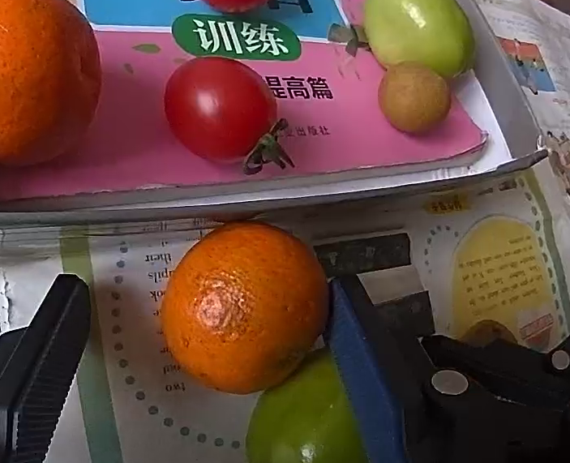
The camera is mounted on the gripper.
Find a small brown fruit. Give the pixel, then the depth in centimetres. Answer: 413,97, 17 cm
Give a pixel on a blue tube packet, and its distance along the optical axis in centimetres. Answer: Not found.
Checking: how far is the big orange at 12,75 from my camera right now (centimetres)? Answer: 8
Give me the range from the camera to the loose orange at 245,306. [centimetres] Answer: 10
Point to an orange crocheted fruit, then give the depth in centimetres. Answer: Not in frame.
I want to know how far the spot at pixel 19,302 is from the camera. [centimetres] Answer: 11
